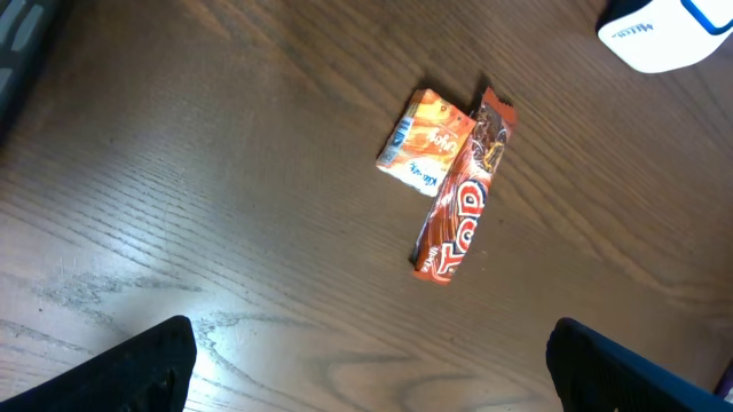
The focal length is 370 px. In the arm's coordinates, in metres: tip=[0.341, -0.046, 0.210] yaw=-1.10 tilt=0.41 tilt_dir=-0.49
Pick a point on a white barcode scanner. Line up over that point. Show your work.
White barcode scanner: at (662, 33)
Going straight down, the gripper lands at: (275, 191)
Error right in the image ~ 0.326 m
Error up in the image ~ 0.133 m
Image right, in the arm's axes = (cos(yaw), sin(yaw)) = (cos(-1.10), sin(-1.10)) = (0.454, -0.891)
Image up, in the arm's axes = (-sin(yaw), cos(yaw)) = (0.891, 0.454)
Move = error right * image right + error up * image up = 0.326 * (0.454, -0.891) + 0.133 * (0.891, 0.454) = (0.267, -0.230) m
New position = tip + move = (0.341, -0.046) + (0.267, -0.230) = (0.608, -0.276) m
Distance to move = sqrt(0.267**2 + (-0.230)**2) = 0.352 m
Already lined up (within 0.02 m)? 0.352 >= 0.02, so no
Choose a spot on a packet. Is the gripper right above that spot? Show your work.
Packet: at (451, 222)
Going straight down, the gripper lands at: (275, 191)
Error right in the image ~ 0.147 m
Error up in the image ~ -0.031 m
Image right, in the arm's axes = (cos(yaw), sin(yaw)) = (cos(-1.10), sin(-1.10)) = (0.454, -0.891)
Image up, in the arm's axes = (-sin(yaw), cos(yaw)) = (0.891, 0.454)
Move = error right * image right + error up * image up = 0.147 * (0.454, -0.891) + (-0.031) * (0.891, 0.454) = (0.039, -0.145) m
New position = tip + move = (0.341, -0.046) + (0.039, -0.145) = (0.380, -0.191) m
Distance to move = sqrt(0.039**2 + (-0.145)**2) = 0.150 m
Lined up (within 0.02 m)? 0.150 >= 0.02, so no
